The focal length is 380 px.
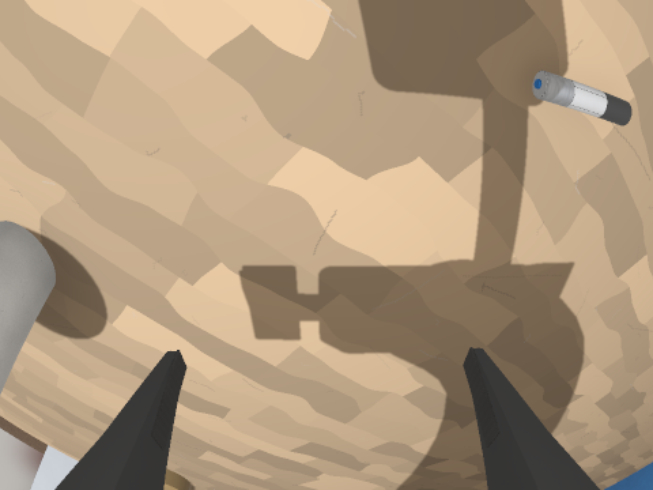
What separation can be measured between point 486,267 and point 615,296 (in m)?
0.099

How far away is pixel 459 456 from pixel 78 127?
1.174ft

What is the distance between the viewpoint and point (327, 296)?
16.9cm

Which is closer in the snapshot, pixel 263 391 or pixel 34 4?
pixel 34 4

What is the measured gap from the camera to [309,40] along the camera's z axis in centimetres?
10.7

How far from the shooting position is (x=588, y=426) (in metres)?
0.274

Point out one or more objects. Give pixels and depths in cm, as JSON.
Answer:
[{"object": "battery", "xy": [581, 98], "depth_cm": 10.4}]

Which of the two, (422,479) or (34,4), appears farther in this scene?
(422,479)

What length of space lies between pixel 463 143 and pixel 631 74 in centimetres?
8.3

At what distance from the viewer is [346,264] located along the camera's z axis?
0.159 m

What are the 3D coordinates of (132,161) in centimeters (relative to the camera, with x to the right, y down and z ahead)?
(-7.5, -3.3, 13.1)

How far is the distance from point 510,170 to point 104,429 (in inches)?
14.44

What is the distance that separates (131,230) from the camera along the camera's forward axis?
149 mm

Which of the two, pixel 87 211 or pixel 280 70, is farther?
pixel 87 211

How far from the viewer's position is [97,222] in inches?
5.77

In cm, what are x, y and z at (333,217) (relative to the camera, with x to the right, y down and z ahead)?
(0.3, -1.1, 14.5)

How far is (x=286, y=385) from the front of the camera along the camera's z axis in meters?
0.212

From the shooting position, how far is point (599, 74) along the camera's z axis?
0.107m
